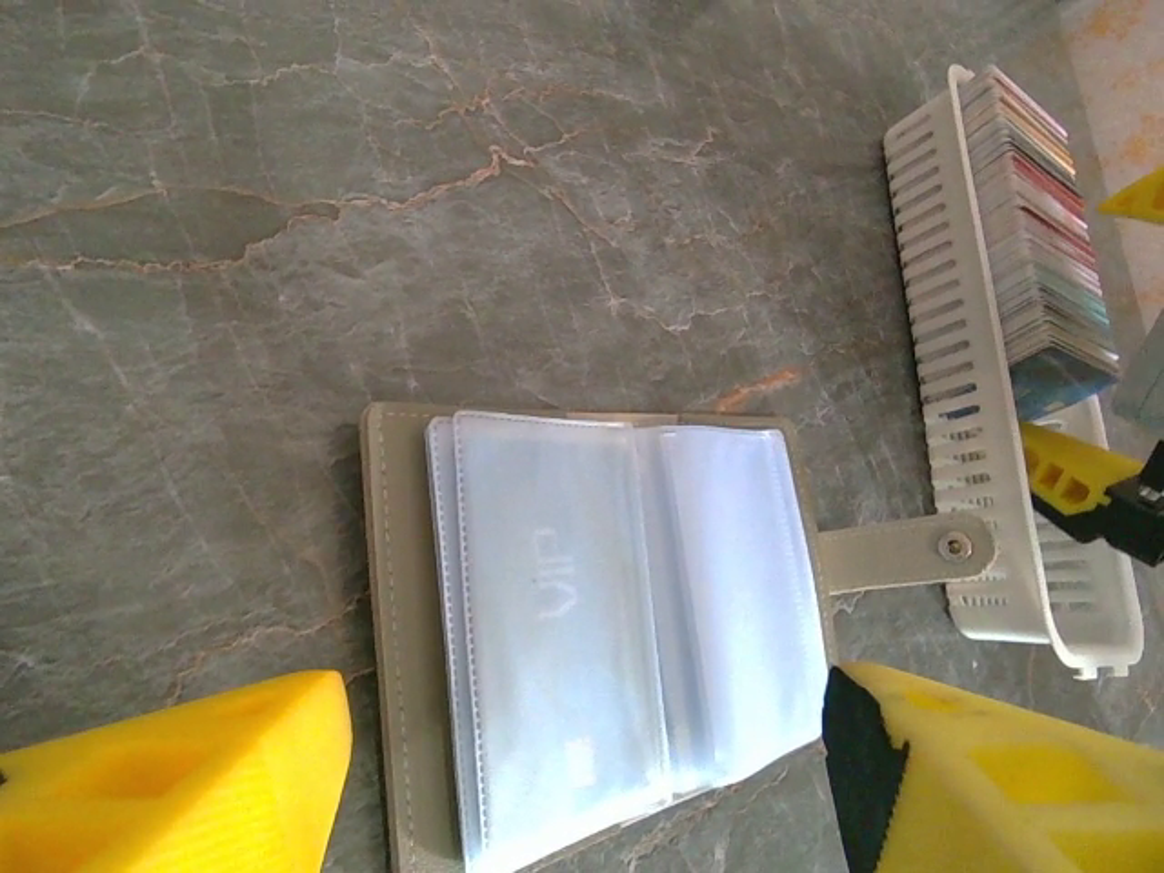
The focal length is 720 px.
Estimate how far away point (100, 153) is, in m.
0.137
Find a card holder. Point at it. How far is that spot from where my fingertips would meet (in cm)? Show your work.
Where the fingertips would meet: at (582, 703), depth ≈ 9.4 cm
Card holder: at (637, 641), depth ≈ 17.8 cm
Ahead = object depth - fingertip depth = 17.8 - 9.4 = 8.4 cm
Right of the fingertips ≈ 1.5 cm
Down from the fingertips ≈ 1.6 cm
Straight-line distance = sqrt(ahead^2 + right^2 + down^2) = sqrt(8.4^2 + 1.5^2 + 1.6^2) = 8.7 cm
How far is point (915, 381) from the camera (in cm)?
32.3
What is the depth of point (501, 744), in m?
0.146
